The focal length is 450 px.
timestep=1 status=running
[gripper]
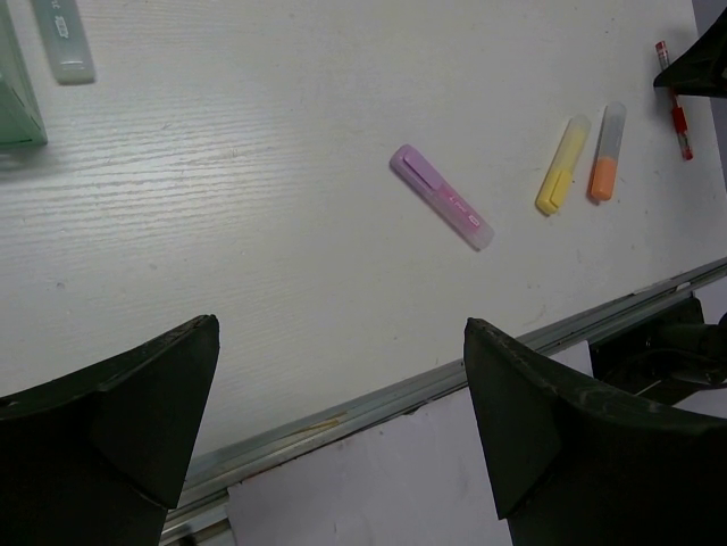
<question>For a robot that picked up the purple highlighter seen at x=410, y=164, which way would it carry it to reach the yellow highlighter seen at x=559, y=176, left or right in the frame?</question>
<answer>right</answer>
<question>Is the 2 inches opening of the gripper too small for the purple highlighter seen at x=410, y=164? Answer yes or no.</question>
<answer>No.</answer>
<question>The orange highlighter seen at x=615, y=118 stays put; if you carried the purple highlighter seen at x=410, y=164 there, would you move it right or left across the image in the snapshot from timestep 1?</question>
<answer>right</answer>
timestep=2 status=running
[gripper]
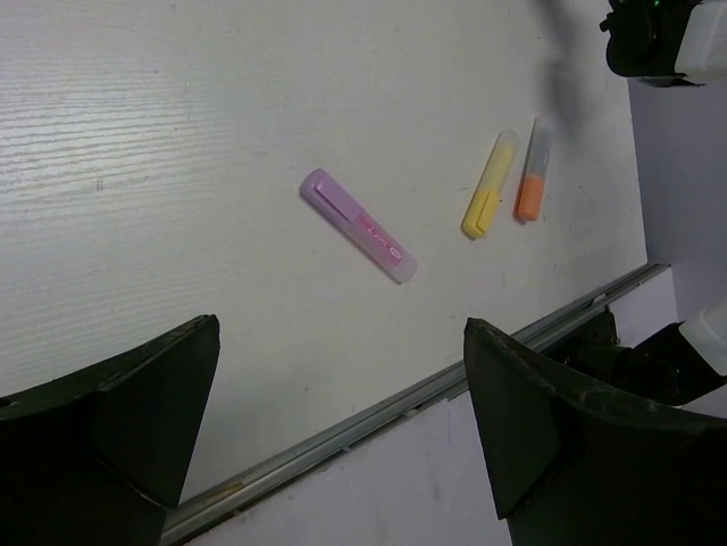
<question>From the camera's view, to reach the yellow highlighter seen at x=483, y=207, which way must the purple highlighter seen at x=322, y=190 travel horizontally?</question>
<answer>right</answer>
